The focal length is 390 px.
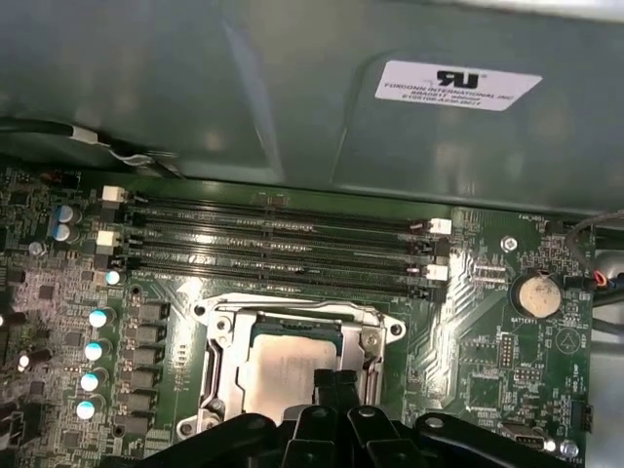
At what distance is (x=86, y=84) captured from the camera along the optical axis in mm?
104

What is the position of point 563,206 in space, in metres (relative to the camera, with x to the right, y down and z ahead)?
(0.118, -0.015, 0.179)

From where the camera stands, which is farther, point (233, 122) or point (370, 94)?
point (233, 122)

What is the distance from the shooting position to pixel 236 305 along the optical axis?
0.18 m

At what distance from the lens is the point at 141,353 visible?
17.6 centimetres

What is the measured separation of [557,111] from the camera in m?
0.09

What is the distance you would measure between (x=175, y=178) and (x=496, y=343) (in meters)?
0.17

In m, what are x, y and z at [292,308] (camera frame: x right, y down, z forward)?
(-0.008, 0.033, 0.183)

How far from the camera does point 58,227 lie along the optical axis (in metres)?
0.18

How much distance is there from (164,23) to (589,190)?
0.513 feet

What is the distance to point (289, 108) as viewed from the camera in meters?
0.10

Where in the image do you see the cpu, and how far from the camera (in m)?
(282, 367), 0.176 m

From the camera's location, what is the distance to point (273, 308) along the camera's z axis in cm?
18.3

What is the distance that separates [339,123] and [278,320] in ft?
0.34

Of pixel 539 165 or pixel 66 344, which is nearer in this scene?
pixel 539 165

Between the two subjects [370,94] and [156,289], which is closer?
[370,94]

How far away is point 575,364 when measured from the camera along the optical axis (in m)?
0.18

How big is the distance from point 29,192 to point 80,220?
0.03 m
